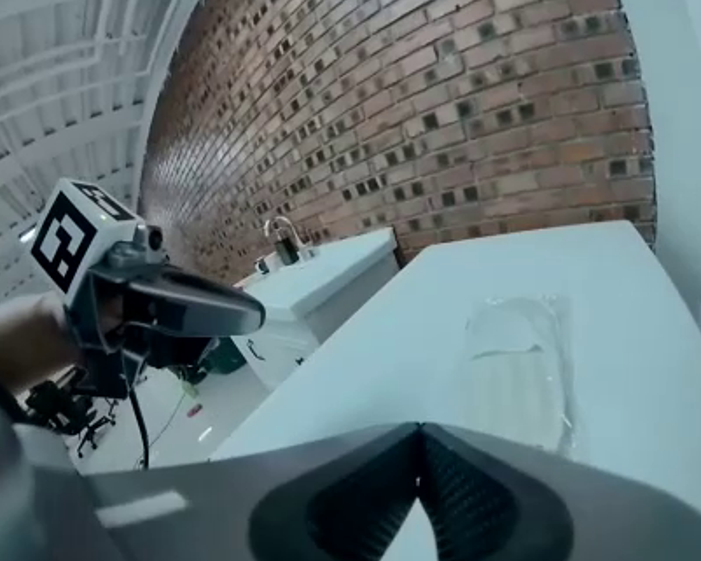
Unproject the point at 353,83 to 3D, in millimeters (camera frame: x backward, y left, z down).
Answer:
(-789, 21, -659)

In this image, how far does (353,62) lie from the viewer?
750mm

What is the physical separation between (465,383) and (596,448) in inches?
6.20

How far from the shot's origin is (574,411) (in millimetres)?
171

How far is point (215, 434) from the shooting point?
1.715 metres

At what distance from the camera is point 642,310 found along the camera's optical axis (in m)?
0.208

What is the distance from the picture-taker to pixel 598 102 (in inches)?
14.72

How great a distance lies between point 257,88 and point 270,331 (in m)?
1.063

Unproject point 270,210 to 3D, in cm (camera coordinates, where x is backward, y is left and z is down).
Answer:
(-146.1, 44.6, -37.8)

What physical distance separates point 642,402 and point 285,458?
0.291 m

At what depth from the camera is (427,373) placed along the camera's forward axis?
0.323 metres

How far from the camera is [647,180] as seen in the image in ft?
1.183

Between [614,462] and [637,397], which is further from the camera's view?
[637,397]

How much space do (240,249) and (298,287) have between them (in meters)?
1.305

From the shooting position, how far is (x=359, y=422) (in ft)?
0.987

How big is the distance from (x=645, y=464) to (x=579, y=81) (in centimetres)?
75.6

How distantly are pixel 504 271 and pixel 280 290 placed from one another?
70.3 centimetres

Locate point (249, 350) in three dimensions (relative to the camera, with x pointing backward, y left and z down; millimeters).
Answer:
(-1317, 515, 340)

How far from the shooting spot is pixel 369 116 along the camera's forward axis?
0.815 m

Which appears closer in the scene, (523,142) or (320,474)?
(320,474)

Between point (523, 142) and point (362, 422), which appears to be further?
point (523, 142)

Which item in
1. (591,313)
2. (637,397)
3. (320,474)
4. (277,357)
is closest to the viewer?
(320,474)

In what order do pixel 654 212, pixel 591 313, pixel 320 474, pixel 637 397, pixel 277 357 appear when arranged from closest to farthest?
pixel 320 474 → pixel 637 397 → pixel 591 313 → pixel 654 212 → pixel 277 357
